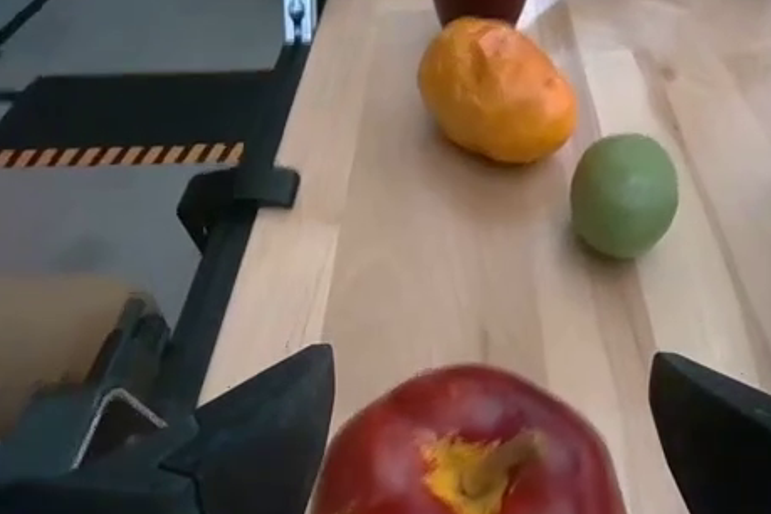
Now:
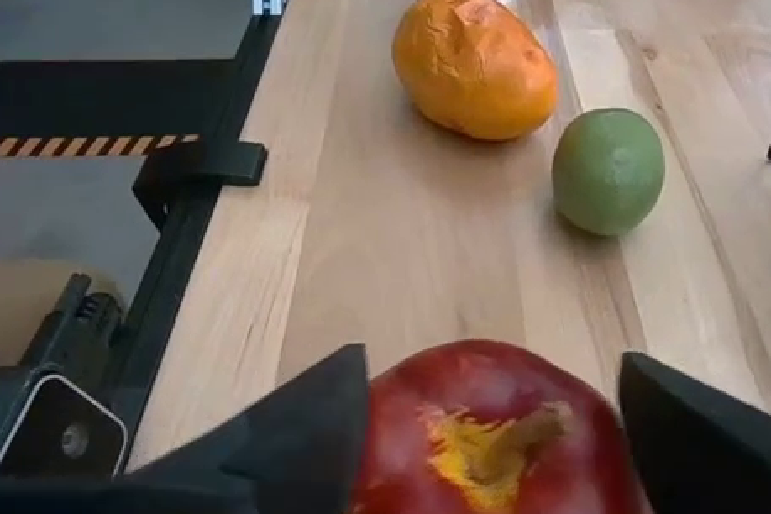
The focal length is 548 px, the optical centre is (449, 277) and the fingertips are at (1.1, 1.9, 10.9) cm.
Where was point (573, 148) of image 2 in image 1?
[590, 174]
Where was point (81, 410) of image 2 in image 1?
[141, 422]
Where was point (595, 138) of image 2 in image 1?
[611, 164]
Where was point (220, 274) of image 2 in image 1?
[258, 293]
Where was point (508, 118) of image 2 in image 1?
[528, 143]
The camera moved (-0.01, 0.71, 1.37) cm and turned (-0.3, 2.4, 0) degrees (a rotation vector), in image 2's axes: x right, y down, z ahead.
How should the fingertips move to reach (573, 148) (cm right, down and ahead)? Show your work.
Match in image 1: (590, 174)
Lens distortion: small
Corrected for the turn = (590, 174) rotated by (0.3, -2.4, 0) degrees = (566, 172)
Shift in y = 172 - 148 = 24 px
Pixels from centre = 172 - 277 = -105 px
Depth = (focal length * move down - pixels from centre * move ahead) / shift = (548 * 0.71 - (-105) * 1.37) / 24 = (389.08 - (-143.85)) / 24 = 532.93 / 24 = 22.2 cm
Right of the camera = (x - centre x) * depth / focal length = (573 - 449) * 22.2 / 548 = 5.0 cm
Down from the camera = (y - centre y) * depth / focal length = (148 - 277) * 22.2 / 548 = -5.2 cm
Offset = (right, down, depth) - fingertips = (5.0, -5.2, 22.2) - (1.1, 1.9, 10.9) = (3.9, -7.1, 11.3) cm
Would the fingertips close on that exact spot? no
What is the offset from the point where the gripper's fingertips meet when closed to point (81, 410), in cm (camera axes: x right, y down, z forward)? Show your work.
Match in image 1: (141, 422)
Lens distortion: small
Corrected for the turn = (141, 422) rotated by (0.3, -2.4, 0) degrees = (111, 423)
Shift in x = 111 - 81 = 30 px
Pixels from centre = 111 - 449 = -338 px
Depth = (focal length * move right - pixels from centre * move ahead) / shift = (548 * (-0.01) - (-338) * 1.37) / 30 = (-5.48 - (-463.06)) / 30 = 457.58 / 30 = 15.3 cm
Right of the camera ≈ -10.4 cm
Down from the camera ≈ 3.8 cm
Offset = (right, down, depth) - fingertips = (-10.4, 3.8, 15.3) - (1.1, 1.9, 10.9) = (-11.5, 1.9, 4.4) cm
Would the fingertips close on that exact spot? no
